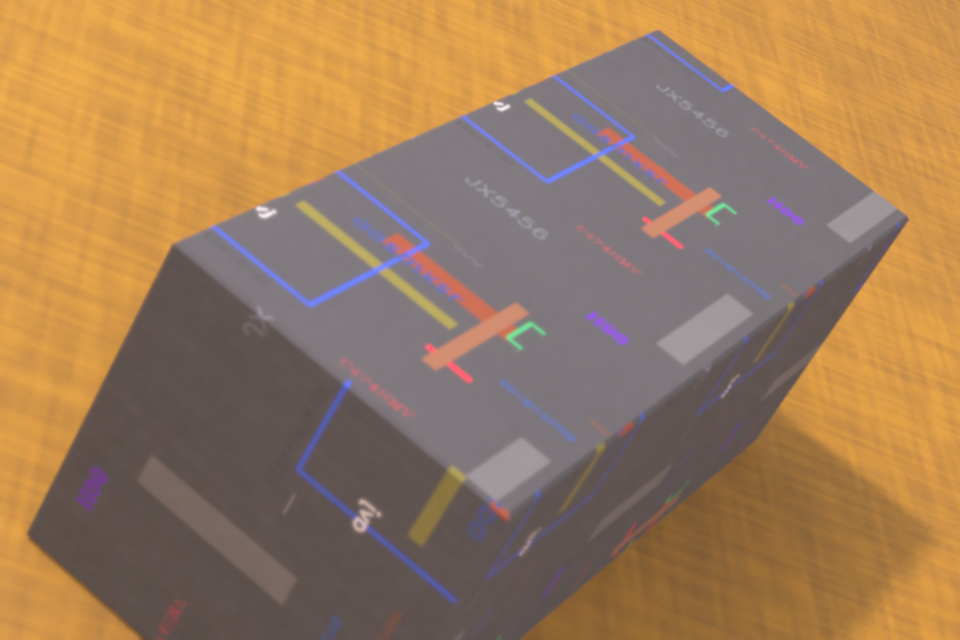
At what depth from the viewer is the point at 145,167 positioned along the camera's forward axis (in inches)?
22.67

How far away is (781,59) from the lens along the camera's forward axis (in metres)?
0.803

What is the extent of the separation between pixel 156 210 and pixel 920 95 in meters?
0.354

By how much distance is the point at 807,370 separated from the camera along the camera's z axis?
2.127ft

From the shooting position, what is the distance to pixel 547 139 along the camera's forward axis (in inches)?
20.31

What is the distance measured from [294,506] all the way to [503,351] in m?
0.048

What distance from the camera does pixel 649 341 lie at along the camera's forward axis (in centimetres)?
47.0

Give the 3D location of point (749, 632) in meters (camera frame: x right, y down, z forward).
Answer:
(0.059, 0.068, 0.543)

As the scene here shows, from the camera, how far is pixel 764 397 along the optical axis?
568 mm

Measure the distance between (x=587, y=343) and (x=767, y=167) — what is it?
11.3cm

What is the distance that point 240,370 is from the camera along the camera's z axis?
1.388ft

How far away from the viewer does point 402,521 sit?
0.416m

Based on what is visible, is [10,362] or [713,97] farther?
[713,97]

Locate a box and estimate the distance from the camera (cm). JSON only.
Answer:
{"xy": [462, 363], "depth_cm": 43.4}

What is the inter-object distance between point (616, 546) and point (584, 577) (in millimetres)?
13

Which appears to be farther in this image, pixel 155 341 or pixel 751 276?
pixel 751 276

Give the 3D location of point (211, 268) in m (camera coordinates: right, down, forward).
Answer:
(-0.046, -0.009, 0.421)

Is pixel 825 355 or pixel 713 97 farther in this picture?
pixel 825 355
